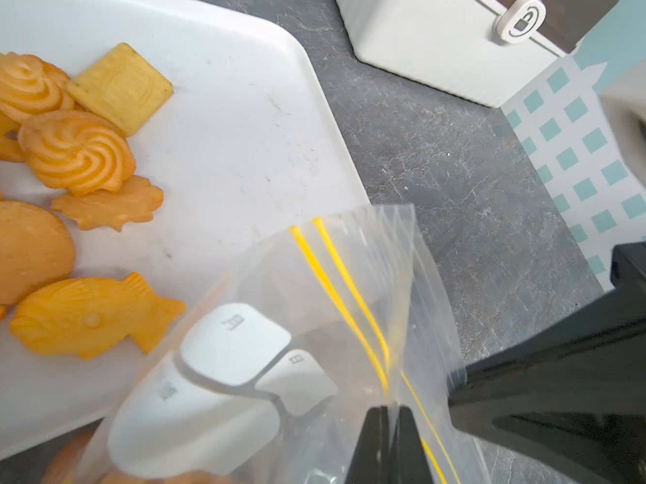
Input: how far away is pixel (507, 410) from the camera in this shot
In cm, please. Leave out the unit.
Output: 10.4
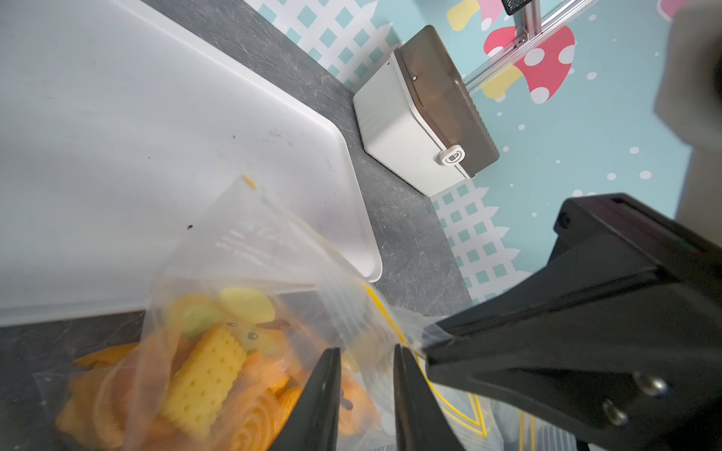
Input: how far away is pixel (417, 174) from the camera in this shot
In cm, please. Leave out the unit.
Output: 62.5
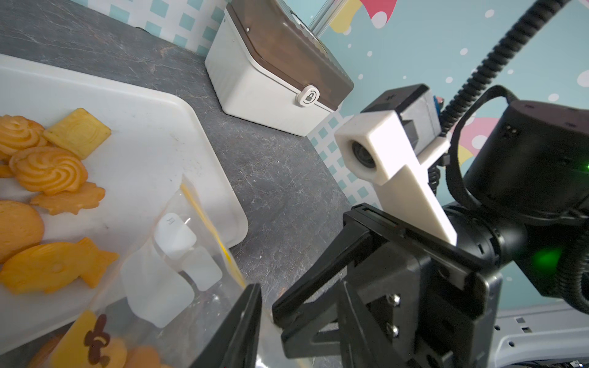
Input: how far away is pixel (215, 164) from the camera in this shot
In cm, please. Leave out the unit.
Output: 34.4
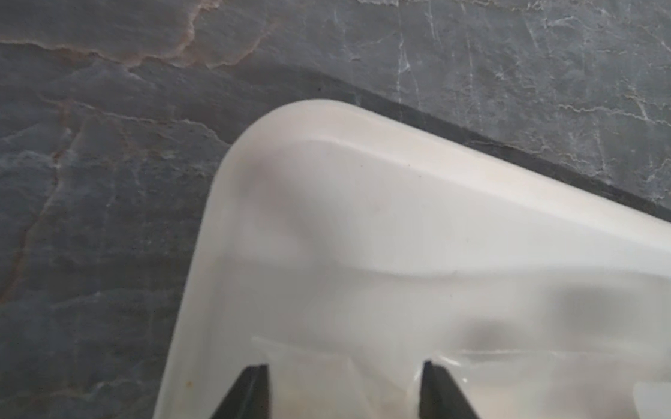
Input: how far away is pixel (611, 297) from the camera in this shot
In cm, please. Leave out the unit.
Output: 18.2
